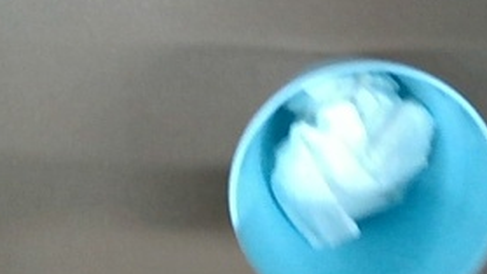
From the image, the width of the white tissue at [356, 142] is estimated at fifty-six millimetres.
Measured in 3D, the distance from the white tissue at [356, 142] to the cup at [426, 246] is forty-one millimetres.
